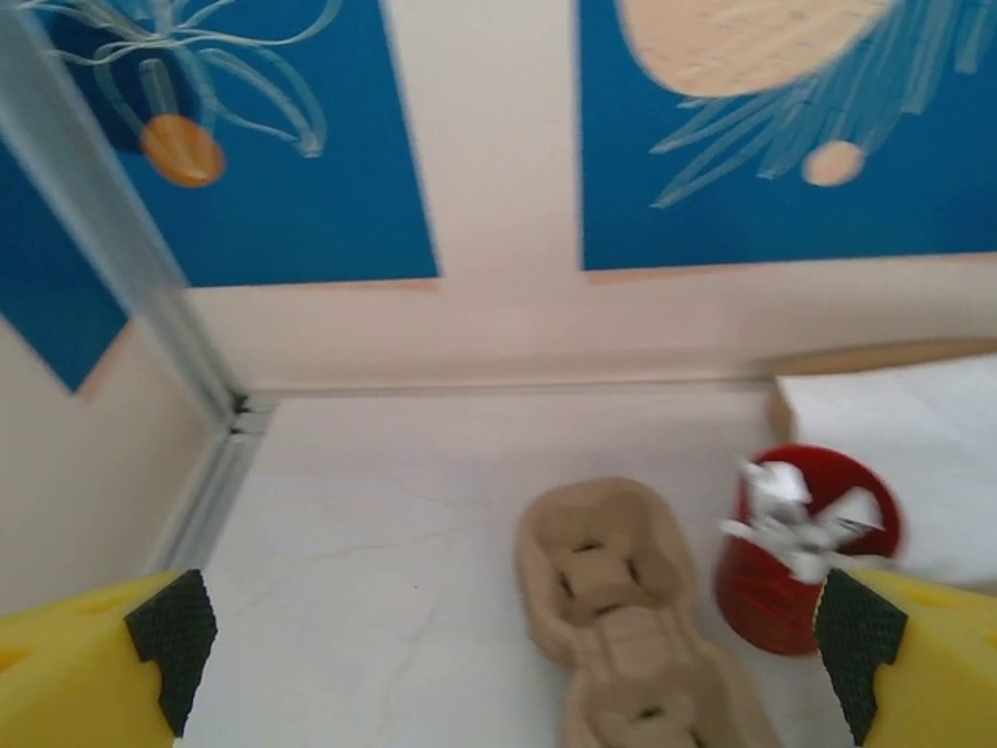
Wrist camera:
find the forward offset of the brown cup carrier at (603,560) from the fingertips along the gripper's pointing direction
Give it in m. Format: JSON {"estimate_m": 0.251}
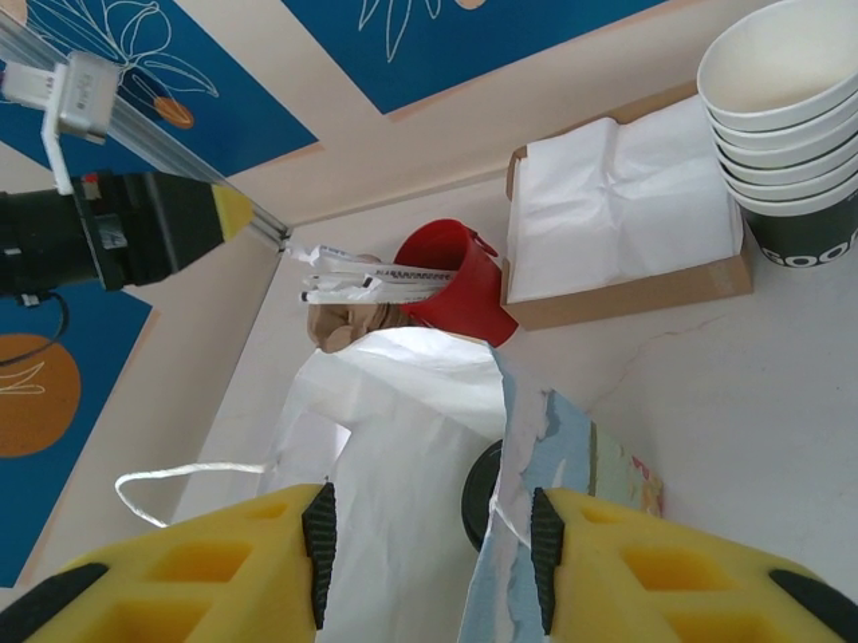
find the forward offset of the red plastic bucket at (465,308) from the fingertips along the gripper's pointing direction
Give it in m. Format: JSON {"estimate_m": 0.386}
